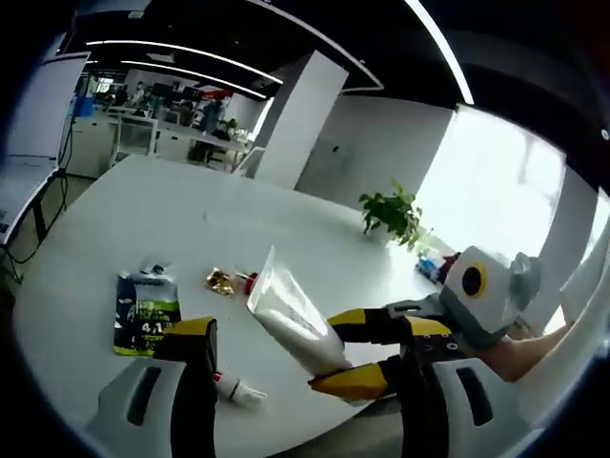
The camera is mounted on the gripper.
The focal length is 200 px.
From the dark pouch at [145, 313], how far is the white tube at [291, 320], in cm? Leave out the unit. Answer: 27.7
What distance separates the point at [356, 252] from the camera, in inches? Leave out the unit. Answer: 32.9
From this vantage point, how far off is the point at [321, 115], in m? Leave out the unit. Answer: 2.808
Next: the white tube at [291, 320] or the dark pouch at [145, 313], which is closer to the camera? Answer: white tube
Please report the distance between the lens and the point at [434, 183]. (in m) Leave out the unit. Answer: 2.199
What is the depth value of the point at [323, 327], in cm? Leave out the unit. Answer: 12.0
